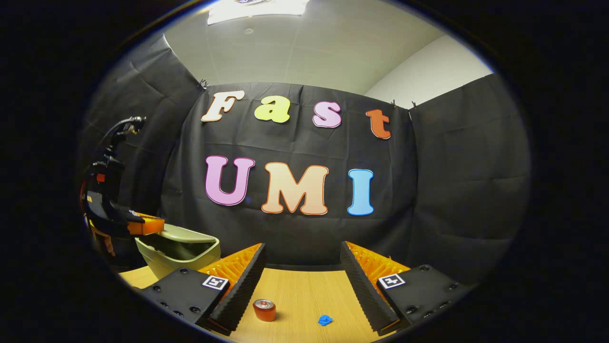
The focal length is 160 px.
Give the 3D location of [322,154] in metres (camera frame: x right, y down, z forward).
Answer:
(0.124, -0.207, 0.873)

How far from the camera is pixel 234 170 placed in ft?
2.68

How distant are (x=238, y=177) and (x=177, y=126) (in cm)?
70.8

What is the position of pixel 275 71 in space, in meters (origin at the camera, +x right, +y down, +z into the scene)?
(-0.351, -1.840, 1.622)

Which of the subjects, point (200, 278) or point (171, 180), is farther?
point (171, 180)

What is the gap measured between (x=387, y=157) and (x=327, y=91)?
0.70m

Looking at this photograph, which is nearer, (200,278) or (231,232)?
(200,278)

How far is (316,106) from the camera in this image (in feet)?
3.04

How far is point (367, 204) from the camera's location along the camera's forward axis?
841 millimetres

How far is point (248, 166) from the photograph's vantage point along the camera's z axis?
828 mm

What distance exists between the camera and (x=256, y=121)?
0.88 meters

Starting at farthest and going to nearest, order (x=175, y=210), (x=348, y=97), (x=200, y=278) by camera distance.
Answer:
(x=348, y=97) → (x=175, y=210) → (x=200, y=278)

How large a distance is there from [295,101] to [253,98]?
29.4 centimetres

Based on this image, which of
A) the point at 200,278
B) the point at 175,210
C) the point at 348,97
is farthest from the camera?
the point at 348,97

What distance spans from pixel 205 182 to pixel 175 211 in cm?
32.7

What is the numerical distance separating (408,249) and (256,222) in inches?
40.68

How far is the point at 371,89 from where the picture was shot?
1.91 m

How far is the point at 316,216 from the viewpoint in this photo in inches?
31.78

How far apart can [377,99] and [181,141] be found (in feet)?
5.06

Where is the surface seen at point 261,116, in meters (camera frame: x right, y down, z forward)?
(-0.245, -0.506, 0.882)

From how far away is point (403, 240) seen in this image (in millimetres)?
828

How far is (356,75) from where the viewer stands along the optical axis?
1691mm
